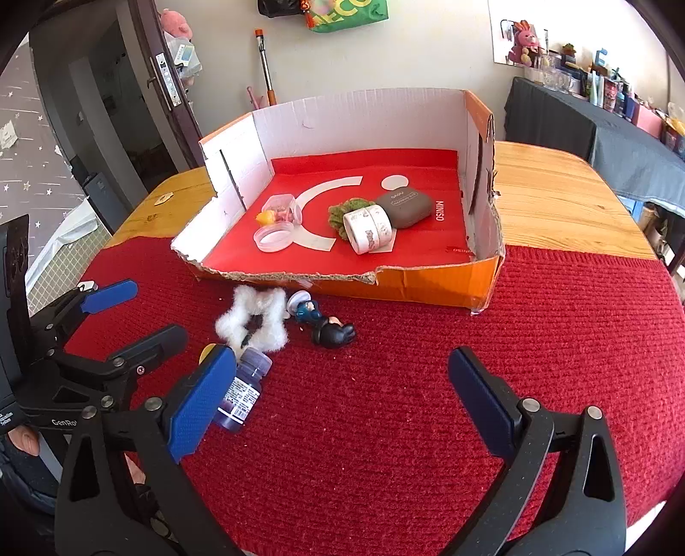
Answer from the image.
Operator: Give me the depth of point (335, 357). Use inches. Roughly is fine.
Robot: ~7 in.
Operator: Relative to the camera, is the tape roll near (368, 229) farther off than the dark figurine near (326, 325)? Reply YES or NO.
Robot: YES.
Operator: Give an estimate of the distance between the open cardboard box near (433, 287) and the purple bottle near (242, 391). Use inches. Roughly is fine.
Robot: ~5 in.
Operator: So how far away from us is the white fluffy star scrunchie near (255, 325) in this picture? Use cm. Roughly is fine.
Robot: ~19 cm.
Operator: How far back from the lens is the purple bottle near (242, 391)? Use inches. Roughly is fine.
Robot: ~6 in.
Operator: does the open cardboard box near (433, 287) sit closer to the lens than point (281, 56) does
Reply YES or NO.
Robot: YES.
